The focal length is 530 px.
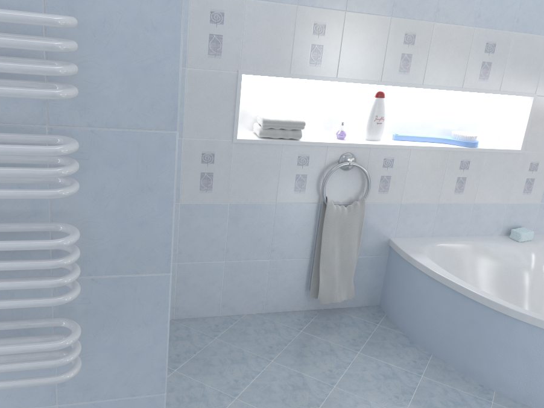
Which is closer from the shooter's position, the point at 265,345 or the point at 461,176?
the point at 265,345

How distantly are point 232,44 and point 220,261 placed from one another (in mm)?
1127

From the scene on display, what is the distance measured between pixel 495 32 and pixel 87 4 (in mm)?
2504

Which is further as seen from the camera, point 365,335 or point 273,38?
point 365,335

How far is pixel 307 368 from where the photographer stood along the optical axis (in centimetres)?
261

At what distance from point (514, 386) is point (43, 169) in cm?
238

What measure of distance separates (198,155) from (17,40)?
177cm

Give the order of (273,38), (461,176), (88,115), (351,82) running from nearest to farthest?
(88,115)
(273,38)
(351,82)
(461,176)

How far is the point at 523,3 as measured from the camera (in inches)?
113

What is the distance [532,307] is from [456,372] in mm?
836

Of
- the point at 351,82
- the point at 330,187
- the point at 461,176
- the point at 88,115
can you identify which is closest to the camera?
the point at 88,115

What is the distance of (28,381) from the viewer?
108cm

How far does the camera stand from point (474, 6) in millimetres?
2792

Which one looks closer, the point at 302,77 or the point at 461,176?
the point at 302,77

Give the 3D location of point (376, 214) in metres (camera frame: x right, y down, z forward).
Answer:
(0.60, 0.06, 3.05)

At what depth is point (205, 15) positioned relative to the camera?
2.43 m

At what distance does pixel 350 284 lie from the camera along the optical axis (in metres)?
3.09

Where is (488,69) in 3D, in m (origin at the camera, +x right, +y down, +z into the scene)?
(1.20, -0.75, 2.94)

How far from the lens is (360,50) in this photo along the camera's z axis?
2698 mm

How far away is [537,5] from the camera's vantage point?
9.50 ft

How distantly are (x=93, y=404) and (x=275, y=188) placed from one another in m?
1.69

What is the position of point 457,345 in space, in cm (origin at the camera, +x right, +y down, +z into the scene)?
(94, 71, 269)

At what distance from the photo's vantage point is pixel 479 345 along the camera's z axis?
8.51ft
